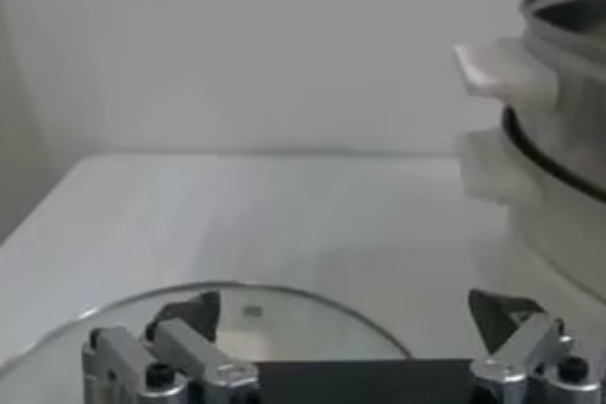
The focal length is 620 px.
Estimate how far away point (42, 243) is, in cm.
54.0
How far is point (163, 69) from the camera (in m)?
0.681
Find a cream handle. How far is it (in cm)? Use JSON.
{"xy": [504, 73], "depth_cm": 32.7}
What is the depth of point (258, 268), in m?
0.505
